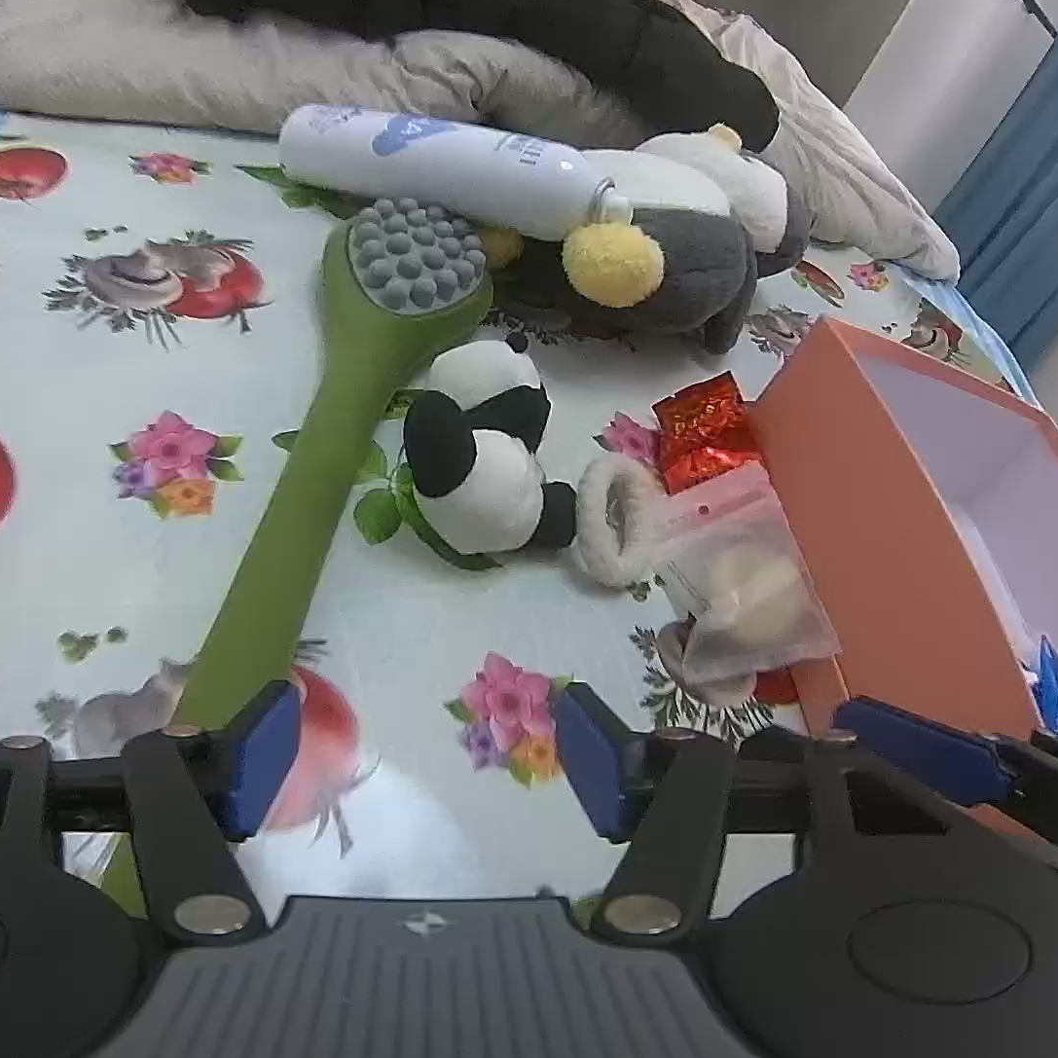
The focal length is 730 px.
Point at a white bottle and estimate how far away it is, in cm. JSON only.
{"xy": [536, 187], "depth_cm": 37.0}
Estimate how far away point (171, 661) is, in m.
0.258
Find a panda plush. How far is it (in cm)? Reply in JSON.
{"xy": [477, 419], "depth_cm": 31.3}
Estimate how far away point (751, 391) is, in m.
0.490
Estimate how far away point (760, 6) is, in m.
1.640
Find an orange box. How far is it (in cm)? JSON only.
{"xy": [953, 529], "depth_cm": 25.1}
